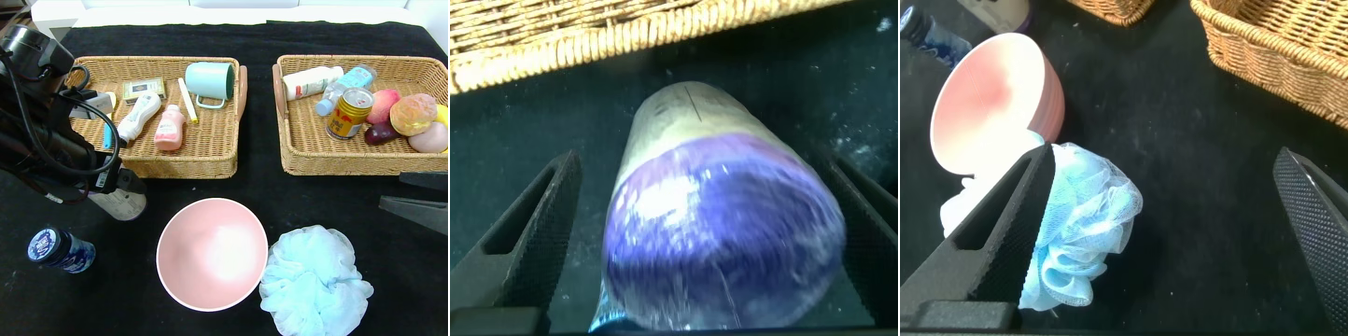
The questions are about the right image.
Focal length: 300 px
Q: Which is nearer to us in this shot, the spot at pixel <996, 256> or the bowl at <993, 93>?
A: spot at pixel <996, 256>
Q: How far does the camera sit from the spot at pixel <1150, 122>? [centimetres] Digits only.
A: 29.3
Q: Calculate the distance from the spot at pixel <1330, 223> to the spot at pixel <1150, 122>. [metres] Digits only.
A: 0.220
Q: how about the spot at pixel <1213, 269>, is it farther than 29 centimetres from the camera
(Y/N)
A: N
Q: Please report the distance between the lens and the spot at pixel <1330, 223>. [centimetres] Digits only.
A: 8.5
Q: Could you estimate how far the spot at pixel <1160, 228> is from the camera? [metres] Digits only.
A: 0.257
